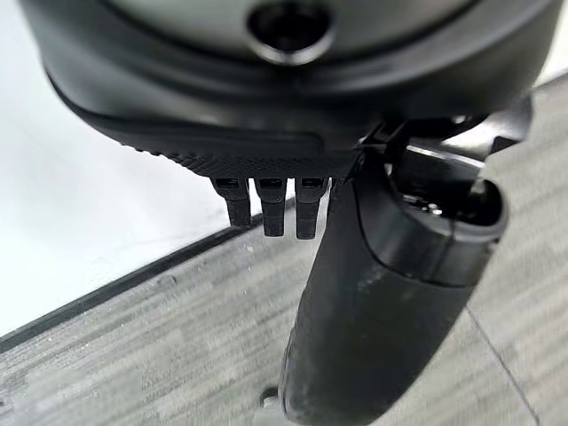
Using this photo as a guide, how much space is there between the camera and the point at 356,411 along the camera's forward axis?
3.28 inches

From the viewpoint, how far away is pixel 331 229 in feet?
0.233

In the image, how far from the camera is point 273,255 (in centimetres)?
55.2

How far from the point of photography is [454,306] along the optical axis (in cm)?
6.3

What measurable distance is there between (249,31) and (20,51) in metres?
0.173

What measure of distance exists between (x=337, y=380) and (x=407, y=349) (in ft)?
0.078

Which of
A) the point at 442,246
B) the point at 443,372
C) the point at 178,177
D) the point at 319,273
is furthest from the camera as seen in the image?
the point at 443,372

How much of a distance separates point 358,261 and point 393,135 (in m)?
0.030

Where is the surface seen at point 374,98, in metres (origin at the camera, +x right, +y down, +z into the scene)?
(0.014, -0.023, 0.050)

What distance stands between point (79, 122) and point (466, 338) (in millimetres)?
657

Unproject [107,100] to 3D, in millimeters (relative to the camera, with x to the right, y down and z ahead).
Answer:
(-36, -23, 51)

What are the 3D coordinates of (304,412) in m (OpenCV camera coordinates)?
(0.003, 0.064, 0.091)

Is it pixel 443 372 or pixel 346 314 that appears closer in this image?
pixel 346 314

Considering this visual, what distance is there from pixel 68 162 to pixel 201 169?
170 millimetres

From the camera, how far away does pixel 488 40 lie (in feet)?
0.138

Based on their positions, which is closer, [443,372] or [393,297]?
[393,297]

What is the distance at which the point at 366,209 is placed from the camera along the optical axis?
60 millimetres

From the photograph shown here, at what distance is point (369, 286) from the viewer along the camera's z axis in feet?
0.207

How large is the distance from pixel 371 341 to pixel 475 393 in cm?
61.7

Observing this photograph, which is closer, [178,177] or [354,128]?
[354,128]

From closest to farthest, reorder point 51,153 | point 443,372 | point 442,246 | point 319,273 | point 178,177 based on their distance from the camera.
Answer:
point 442,246
point 319,273
point 51,153
point 178,177
point 443,372

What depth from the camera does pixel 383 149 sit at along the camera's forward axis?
0.210ft

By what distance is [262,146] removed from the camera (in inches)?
2.37
